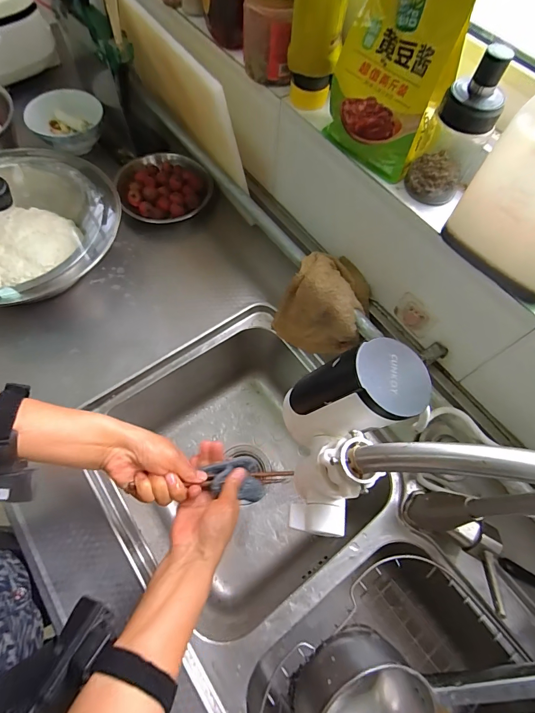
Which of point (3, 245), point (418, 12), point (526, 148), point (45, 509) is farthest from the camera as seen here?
point (3, 245)

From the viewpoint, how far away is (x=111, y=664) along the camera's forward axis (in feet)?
1.020

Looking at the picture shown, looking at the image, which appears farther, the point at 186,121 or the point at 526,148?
the point at 186,121

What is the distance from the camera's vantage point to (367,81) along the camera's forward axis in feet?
1.531

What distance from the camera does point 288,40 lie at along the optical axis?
540mm

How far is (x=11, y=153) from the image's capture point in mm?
721

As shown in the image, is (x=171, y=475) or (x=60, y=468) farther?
(x=60, y=468)

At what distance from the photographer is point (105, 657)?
31.5 cm

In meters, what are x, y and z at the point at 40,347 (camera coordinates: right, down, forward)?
(-0.392, -0.015, 0.627)

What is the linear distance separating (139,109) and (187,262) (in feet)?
1.773

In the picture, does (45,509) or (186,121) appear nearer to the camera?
(45,509)

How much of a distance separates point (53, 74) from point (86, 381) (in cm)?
114.8

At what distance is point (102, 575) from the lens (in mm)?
471

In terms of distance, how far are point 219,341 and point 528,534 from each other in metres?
0.589

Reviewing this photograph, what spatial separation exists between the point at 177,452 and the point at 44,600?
0.257 metres

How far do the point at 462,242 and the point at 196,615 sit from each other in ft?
1.625

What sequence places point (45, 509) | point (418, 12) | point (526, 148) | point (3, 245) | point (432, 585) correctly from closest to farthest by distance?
point (526, 148), point (418, 12), point (45, 509), point (3, 245), point (432, 585)

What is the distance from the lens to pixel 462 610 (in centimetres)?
68.5

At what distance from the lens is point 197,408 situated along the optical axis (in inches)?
30.91

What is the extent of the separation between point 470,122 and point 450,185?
0.278 ft

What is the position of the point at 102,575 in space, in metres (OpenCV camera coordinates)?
(-0.214, 0.285, 0.471)

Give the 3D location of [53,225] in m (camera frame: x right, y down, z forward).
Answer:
(-0.403, -0.248, 0.684)

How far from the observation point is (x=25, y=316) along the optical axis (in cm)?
66.4
